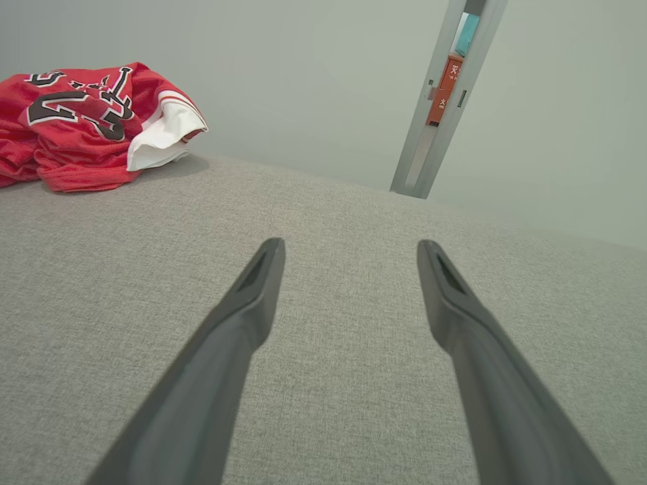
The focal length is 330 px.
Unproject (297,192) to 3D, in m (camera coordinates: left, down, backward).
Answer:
(0.032, -0.064, -0.413)

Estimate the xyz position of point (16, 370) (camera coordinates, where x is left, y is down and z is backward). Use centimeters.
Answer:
(17.5, 7.3, -18.9)

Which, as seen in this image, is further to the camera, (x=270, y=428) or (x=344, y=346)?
(x=344, y=346)

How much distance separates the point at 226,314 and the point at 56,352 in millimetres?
193

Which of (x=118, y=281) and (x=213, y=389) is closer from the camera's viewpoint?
(x=213, y=389)

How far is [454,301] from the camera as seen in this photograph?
0.081 meters

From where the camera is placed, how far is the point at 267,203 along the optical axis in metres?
0.375

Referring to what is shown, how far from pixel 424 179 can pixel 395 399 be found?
2.151 feet

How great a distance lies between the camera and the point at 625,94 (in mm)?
636

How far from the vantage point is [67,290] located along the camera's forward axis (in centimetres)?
23.4

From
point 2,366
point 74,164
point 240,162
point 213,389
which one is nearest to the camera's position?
point 213,389

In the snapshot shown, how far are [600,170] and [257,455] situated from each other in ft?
3.082

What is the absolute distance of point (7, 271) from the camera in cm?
23.9

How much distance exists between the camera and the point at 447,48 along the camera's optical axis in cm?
62.3

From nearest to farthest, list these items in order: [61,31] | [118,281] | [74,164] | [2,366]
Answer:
[2,366], [118,281], [74,164], [61,31]

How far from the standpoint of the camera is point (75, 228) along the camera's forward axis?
286mm

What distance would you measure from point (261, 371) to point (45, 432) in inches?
4.48

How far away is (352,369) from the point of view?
224 millimetres

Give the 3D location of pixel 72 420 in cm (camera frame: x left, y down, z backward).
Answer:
(13.3, 9.5, -17.7)

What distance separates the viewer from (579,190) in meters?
0.765

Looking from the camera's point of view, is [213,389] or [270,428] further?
[270,428]

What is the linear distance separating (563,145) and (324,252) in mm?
710

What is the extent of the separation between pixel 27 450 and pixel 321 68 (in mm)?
690
